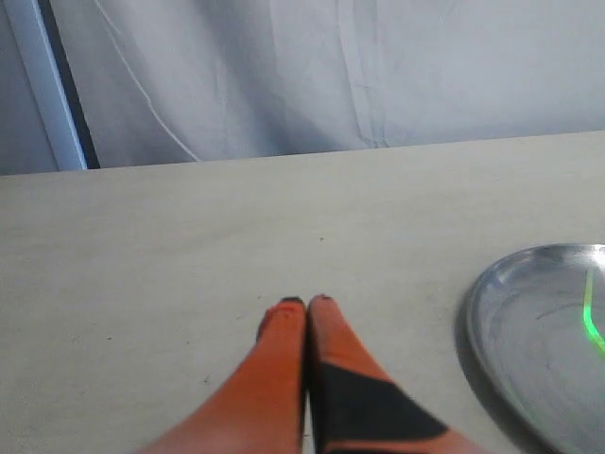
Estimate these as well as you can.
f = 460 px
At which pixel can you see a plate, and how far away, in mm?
<520, 323>, 367 millimeters

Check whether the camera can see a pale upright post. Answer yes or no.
yes

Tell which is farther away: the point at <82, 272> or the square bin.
not in this picture

